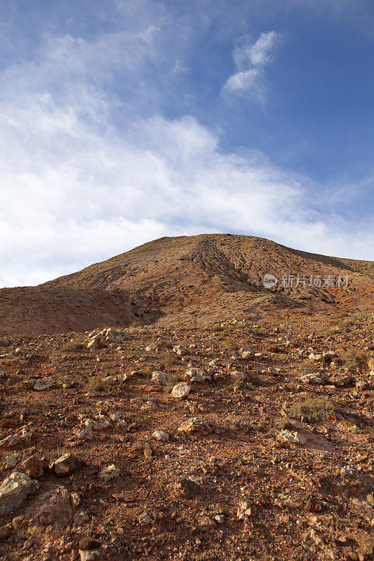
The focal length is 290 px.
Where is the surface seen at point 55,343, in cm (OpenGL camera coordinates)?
(-421, -200, -914)

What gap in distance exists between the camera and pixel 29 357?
24.8ft

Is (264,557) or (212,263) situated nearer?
(264,557)

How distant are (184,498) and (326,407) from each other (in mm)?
3244

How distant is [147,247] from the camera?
59594mm

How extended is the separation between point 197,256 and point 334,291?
65.8 ft

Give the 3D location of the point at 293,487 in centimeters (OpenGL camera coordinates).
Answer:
(129, -250, -347)

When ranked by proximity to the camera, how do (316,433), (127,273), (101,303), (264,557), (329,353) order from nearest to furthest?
(264,557) < (316,433) < (329,353) < (101,303) < (127,273)

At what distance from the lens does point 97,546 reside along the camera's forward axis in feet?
8.46

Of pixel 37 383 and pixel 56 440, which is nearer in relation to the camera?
pixel 56 440

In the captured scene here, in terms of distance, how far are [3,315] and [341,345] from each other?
18.7 meters

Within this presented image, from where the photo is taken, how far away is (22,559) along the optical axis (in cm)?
245

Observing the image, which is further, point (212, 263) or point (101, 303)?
point (212, 263)

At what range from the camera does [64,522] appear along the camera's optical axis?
280 centimetres

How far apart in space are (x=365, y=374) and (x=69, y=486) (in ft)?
20.9

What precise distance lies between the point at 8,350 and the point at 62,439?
5.41 metres

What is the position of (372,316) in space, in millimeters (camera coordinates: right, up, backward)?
(7493, -1456, -11539)

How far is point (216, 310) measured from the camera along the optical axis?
2092 cm

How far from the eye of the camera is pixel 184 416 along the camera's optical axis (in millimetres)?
4941

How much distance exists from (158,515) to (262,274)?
41069 millimetres

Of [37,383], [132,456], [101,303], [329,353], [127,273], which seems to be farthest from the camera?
[127,273]

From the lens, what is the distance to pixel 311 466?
382 cm

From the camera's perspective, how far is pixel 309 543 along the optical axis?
9.14ft
